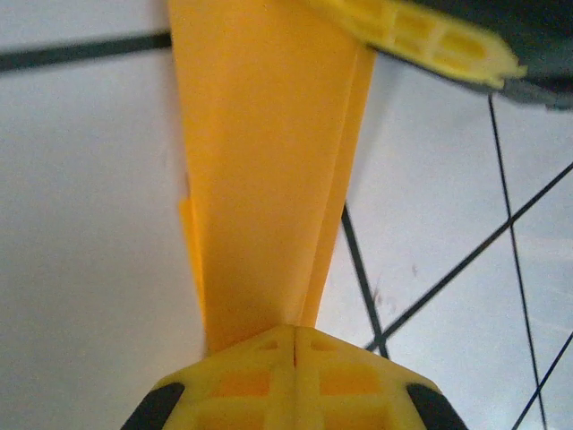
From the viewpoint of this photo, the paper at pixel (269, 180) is 9 centimetres away.
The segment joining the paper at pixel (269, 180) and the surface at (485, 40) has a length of 5 centimetres.
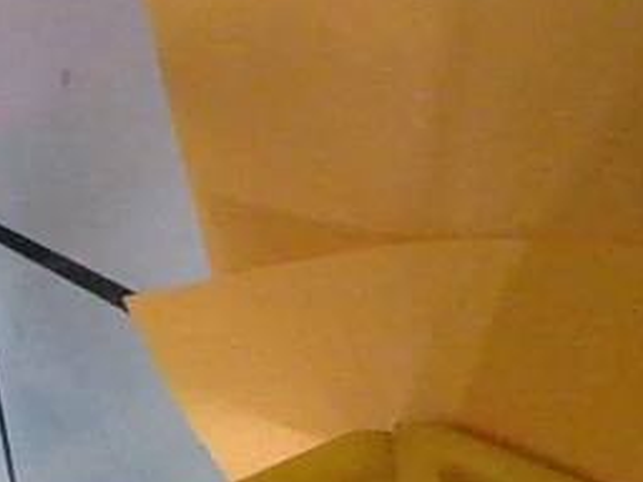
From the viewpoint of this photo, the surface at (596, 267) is 8 centimetres away.
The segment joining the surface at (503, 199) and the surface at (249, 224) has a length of 4 centimetres.
